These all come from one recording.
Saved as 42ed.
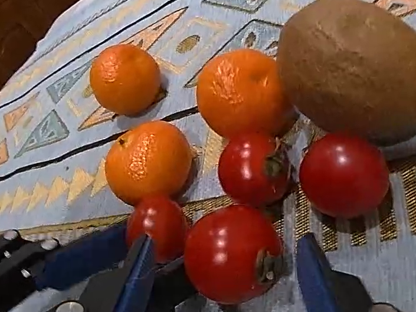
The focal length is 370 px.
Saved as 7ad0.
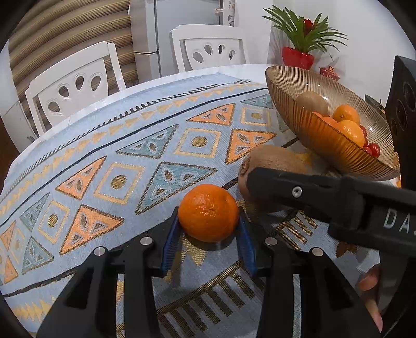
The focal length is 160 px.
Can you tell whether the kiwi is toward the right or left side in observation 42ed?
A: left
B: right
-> B
